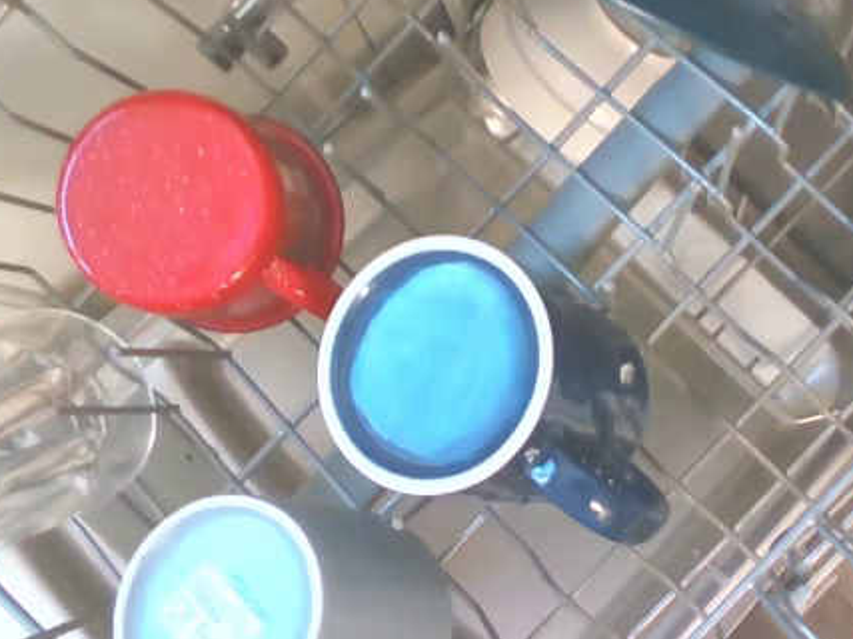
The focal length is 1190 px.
Operator: will need to grip the red mug at (x=194, y=214), how wide is it
In centimetres, please.
Robot: 10.2 cm
Operator: Looking at this photo, what's the depth of the dark navy mug at (x=474, y=384) (centimetres)?
Robot: 37.7 cm
Operator: At what distance from the camera does the grey-blue mug at (x=274, y=624) appear (centimetres)?
Robot: 37.4 cm
Operator: How far back from the lens is the red mug at (x=194, y=214) (centimetres)?
Robot: 41.1 cm
